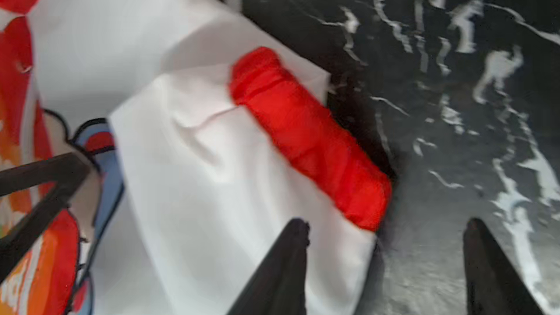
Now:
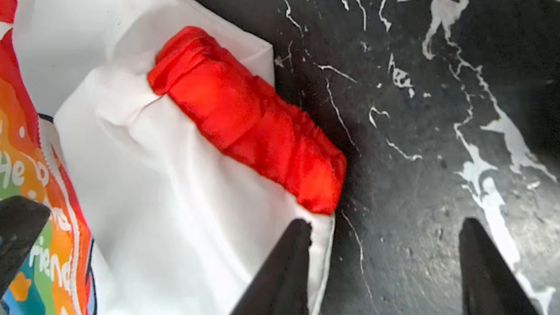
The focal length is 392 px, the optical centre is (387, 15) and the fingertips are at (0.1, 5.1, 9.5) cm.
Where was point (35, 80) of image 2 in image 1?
[51, 74]
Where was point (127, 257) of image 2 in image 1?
[169, 254]
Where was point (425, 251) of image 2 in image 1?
[451, 271]
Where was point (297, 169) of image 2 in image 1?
[349, 186]
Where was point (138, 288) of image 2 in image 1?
[177, 285]
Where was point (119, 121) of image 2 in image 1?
[190, 124]
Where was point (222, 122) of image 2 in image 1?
[292, 136]
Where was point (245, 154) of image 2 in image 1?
[308, 168]
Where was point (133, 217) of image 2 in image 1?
[183, 216]
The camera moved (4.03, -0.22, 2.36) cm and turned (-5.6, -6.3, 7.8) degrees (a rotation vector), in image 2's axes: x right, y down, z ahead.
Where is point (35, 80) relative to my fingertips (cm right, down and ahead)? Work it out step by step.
Match in image 1: (51, 74)
Lens distortion: small
Corrected for the turn = (51, 74) rotated by (5.6, 6.3, -7.8) degrees = (131, 70)
Parallax in x = 131 - 35 = 96 px
Pixels from centre = 131 - 387 = -256 px
Depth = (focal length × move right - pixels from centre × move ahead) / parallax = (392 × 4.03 - (-256) × 2.36) / 96 = (1579.76 - (-604.16)) / 96 = 2183.92 / 96 = 22.7 cm
Right of the camera ≈ -20.4 cm
Down from the camera ≈ 3.5 cm
From the fingertips = (right, down, depth) - fingertips = (-20.4, 3.5, 22.7) - (0.1, 5.1, 9.5) = (-20.5, -1.6, 13.2) cm
Would closing now pinch that exact spot? no
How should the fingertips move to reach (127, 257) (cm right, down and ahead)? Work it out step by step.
Match in image 1: (169, 254)
Lens distortion: small
Corrected for the turn = (169, 254) rotated by (5.6, 6.3, -7.8) degrees = (260, 216)
Parallax in x = 260 - 127 = 133 px
Pixels from centre = 260 - 387 = -127 px
Depth = (focal length × move right - pixels from centre × move ahead) / parallax = (392 × 4.03 - (-127) × 2.36) / 133 = (1579.76 - (-299.72)) / 133 = 1879.48 / 133 = 14.1 cm
Right of the camera ≈ -9.3 cm
Down from the camera ≈ 8.1 cm
From the fingertips = (right, down, depth) - fingertips = (-9.3, 8.1, 14.1) - (0.1, 5.1, 9.5) = (-9.4, 3.0, 4.6) cm
Would closing now pinch that exact spot? no
